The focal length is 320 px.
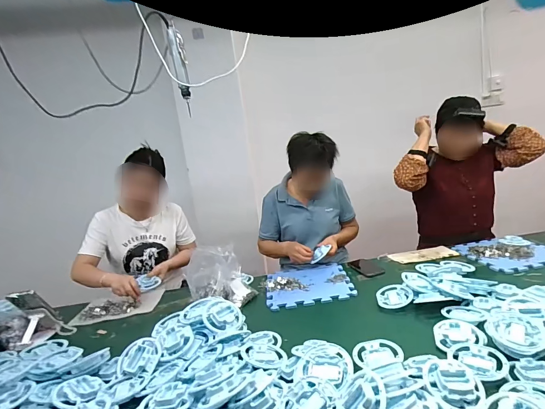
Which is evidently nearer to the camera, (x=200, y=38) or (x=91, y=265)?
(x=91, y=265)

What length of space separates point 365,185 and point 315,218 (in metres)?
0.36

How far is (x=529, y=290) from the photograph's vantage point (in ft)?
2.70

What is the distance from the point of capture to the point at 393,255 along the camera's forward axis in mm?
1294

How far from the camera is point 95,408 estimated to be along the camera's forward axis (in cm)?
66.4

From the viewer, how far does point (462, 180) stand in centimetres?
135.7

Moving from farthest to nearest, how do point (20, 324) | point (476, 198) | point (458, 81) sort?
1. point (458, 81)
2. point (476, 198)
3. point (20, 324)

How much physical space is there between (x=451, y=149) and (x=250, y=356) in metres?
1.22

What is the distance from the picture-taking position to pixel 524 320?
670 millimetres

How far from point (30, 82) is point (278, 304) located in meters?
1.05

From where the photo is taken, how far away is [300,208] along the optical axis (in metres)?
1.44

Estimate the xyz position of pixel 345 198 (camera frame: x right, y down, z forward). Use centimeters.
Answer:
(35.3, -2.7, 148.8)

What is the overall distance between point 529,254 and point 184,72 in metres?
1.35

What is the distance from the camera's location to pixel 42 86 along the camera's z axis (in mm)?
1120

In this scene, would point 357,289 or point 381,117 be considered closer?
point 357,289

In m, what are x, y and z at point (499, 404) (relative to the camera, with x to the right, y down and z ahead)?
(0.379, 0.333, 0.495)

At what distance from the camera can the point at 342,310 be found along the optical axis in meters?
0.95

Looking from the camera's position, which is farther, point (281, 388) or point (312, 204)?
point (312, 204)

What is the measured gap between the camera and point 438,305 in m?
0.86

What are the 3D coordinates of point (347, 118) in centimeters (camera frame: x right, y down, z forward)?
(36.8, -41.5, 150.5)

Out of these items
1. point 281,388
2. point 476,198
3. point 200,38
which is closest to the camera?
point 281,388

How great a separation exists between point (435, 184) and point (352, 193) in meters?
0.39

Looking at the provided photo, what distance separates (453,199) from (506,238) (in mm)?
256
